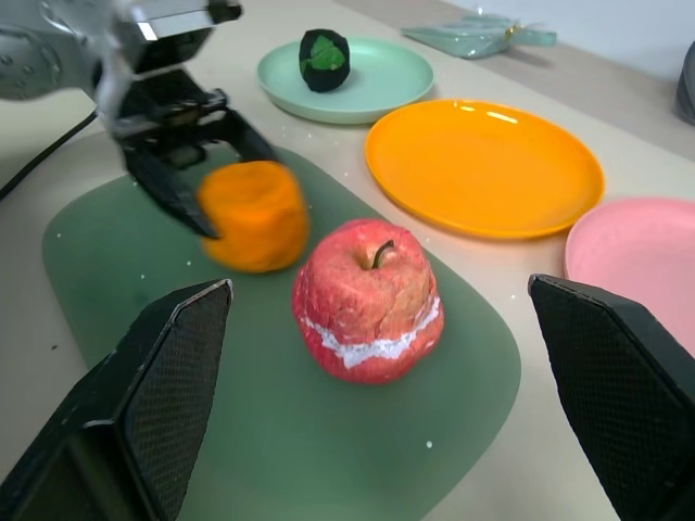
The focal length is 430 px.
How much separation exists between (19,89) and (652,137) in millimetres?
549

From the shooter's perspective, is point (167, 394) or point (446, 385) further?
point (446, 385)

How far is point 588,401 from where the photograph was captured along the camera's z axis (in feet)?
0.253

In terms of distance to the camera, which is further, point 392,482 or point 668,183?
point 668,183

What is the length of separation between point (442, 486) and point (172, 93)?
25.8 centimetres

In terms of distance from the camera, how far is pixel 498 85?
0.514 metres

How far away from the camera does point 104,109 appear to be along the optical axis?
247 millimetres

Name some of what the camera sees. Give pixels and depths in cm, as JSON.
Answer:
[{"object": "tray", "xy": [456, 434], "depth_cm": 21.3}]

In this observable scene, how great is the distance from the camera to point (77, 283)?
0.267m

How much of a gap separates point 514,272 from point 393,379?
13.1 cm

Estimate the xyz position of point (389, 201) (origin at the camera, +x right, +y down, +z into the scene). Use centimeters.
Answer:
(3.7, -4.6, 34.6)

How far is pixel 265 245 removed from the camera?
249mm

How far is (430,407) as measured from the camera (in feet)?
0.728

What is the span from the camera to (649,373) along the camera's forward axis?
0.062 metres

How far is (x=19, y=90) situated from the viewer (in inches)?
10.40

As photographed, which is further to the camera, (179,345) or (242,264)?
(242,264)

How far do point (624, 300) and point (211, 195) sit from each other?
21.7cm

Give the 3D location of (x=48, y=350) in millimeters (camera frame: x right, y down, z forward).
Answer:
(-164, 51, 236)
